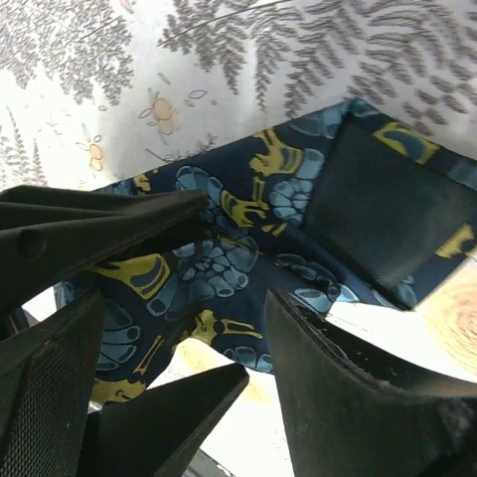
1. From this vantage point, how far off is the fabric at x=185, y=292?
Approximately 18 centimetres.
